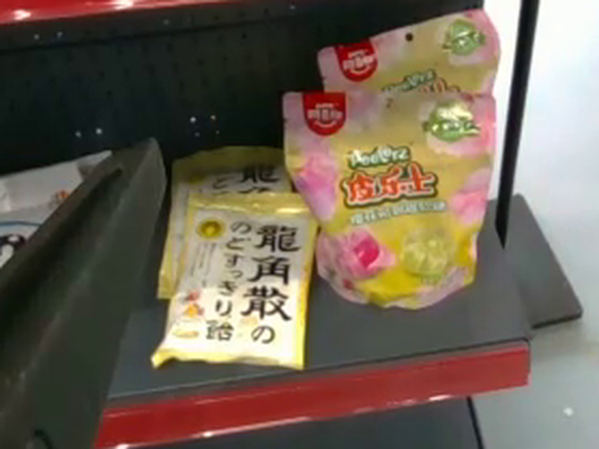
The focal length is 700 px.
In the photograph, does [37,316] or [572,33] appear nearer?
[37,316]

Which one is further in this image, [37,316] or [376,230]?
[376,230]

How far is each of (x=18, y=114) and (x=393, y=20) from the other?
40.1cm

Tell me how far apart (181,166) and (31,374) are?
0.72 meters

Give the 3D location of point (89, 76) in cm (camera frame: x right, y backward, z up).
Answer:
(-20.7, -73.2, 15.0)

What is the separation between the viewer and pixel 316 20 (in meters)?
0.70

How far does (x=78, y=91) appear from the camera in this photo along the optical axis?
746 mm

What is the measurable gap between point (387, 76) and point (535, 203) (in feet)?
2.80

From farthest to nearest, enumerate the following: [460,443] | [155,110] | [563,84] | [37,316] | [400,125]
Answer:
[563,84] > [460,443] > [155,110] > [400,125] > [37,316]

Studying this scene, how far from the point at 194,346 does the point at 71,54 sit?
0.31 m

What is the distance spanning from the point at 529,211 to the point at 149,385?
909 millimetres

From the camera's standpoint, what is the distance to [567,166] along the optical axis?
1.41m

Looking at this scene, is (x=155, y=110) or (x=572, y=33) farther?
(x=572, y=33)

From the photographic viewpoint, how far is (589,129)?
146.7cm

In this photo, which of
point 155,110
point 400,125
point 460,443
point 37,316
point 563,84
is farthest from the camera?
point 563,84

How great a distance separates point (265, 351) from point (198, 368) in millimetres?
61

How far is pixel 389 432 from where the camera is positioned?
100.3cm

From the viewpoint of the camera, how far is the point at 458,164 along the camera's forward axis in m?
0.56

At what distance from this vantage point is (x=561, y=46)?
5.343ft

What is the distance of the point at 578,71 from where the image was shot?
5.163ft

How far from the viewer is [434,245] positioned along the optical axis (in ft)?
2.01

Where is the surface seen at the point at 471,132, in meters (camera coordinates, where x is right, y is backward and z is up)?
(0.138, -0.548, 0.073)

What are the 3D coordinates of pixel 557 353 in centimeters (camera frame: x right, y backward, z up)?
(43.8, -116.5, -21.8)
